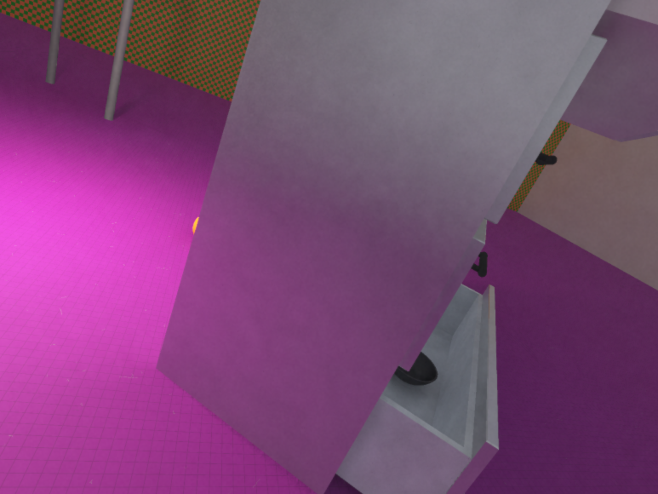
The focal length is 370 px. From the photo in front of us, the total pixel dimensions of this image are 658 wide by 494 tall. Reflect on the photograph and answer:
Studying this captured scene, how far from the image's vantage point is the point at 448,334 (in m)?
0.801

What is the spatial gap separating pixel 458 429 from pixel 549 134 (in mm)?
305

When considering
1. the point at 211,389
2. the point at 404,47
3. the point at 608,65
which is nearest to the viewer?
the point at 404,47

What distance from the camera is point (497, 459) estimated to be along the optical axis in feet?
1.774

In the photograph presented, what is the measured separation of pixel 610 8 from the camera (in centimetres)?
24.0

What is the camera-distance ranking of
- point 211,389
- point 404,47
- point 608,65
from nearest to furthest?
point 404,47 → point 608,65 → point 211,389

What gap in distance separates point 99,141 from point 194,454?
1.009 meters

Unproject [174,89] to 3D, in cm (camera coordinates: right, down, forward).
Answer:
(-106.5, -109.2, 257.3)

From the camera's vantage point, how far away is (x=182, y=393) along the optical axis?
437 mm

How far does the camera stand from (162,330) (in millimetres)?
513

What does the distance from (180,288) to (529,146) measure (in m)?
0.360

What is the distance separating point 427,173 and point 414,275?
0.270 feet

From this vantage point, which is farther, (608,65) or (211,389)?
(211,389)

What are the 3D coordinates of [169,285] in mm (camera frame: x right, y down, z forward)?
(-259, 63, 606)

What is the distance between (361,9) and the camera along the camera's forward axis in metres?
0.280

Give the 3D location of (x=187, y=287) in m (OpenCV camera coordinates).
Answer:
(-0.154, 0.044, 0.406)

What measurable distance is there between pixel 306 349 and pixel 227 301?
97 mm

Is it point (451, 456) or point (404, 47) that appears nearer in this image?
point (404, 47)

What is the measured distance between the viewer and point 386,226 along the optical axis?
30.5cm

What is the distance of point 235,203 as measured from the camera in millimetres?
360

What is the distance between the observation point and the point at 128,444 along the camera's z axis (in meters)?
0.363

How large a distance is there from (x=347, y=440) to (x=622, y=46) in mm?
406
